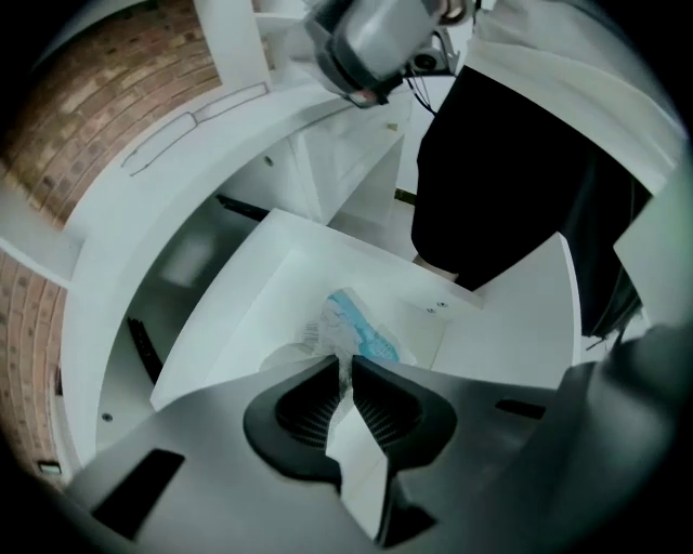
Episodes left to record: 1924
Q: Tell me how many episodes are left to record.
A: There are 1924 episodes left to record.
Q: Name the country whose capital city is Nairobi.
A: Nairobi is the capital of Kenya.
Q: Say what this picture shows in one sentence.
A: A gripper holds a crumpled clear and blue item over an open white drawer, with brickwork off to the left.
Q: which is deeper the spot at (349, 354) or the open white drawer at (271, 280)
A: The open white drawer at (271, 280).
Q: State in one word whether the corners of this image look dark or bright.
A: Dark
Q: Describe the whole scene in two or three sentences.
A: A wide-angle camera looks past a grey and black gripper into an open white drawer, where a crumpled clear and blue item sits at the gripper's tips. White furniture and reddish-brown brickwork are on the left. Another grey device is at the top, near someone or something draped in black and pale fabric on the right.
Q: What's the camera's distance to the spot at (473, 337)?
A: 143 millimeters.
